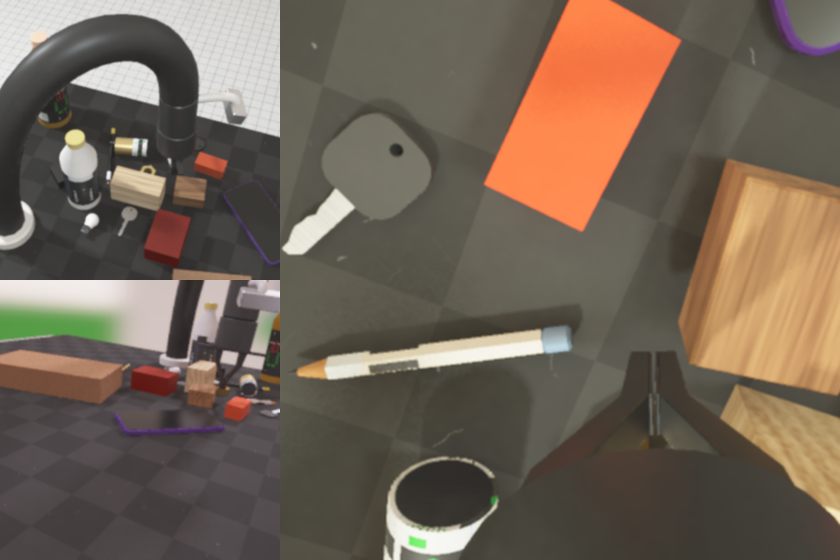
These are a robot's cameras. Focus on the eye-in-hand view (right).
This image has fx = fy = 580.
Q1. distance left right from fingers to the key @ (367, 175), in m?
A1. left by 0.083m

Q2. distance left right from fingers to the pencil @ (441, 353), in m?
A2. left by 0.066m

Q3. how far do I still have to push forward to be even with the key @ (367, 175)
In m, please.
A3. around 0.017m

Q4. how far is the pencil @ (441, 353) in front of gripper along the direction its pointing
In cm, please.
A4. around 1.3cm

